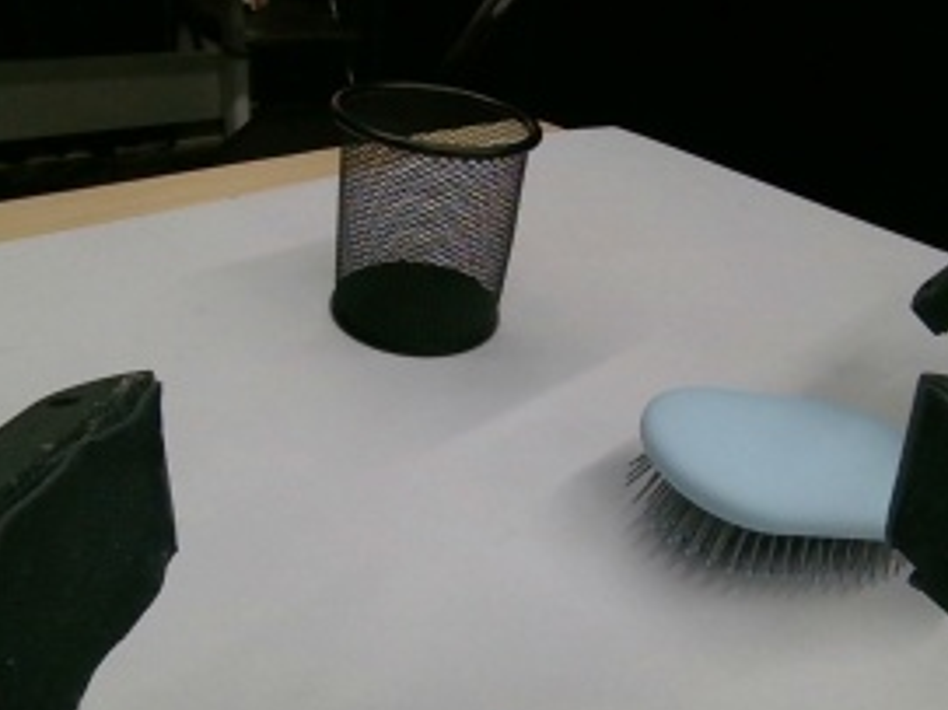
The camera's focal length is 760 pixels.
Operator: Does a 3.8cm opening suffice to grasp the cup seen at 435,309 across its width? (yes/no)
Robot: no
